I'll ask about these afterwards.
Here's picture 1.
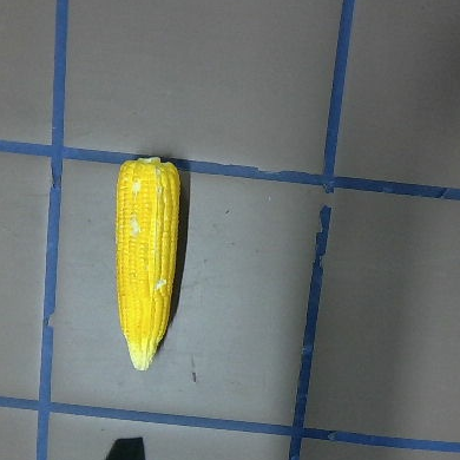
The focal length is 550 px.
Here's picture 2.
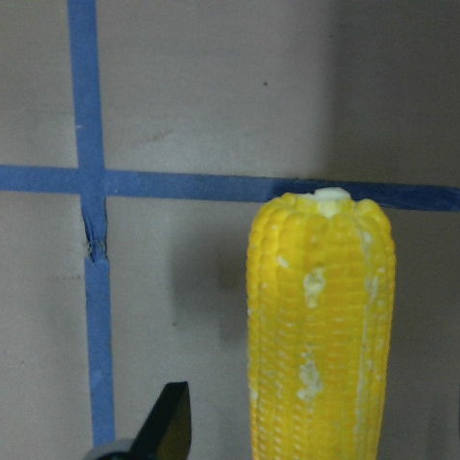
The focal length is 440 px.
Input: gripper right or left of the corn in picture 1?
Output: right
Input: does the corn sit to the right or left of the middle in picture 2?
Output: right
